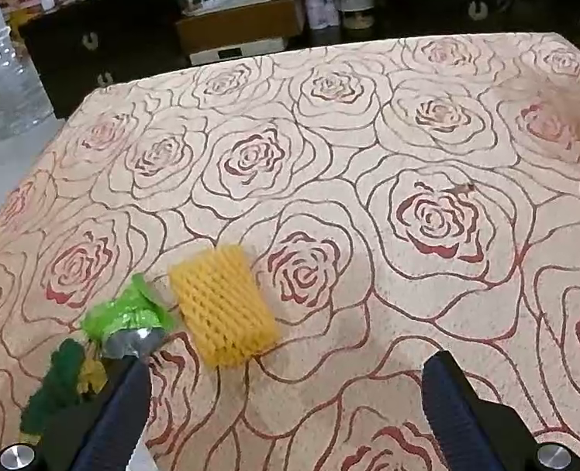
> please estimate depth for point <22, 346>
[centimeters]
28.2 cm
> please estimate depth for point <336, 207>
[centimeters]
33.0 cm
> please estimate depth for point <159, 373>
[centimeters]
25.1 cm
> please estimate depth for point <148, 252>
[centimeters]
33.1 cm
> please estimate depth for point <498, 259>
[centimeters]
26.7 cm
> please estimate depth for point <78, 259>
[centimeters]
34.0 cm
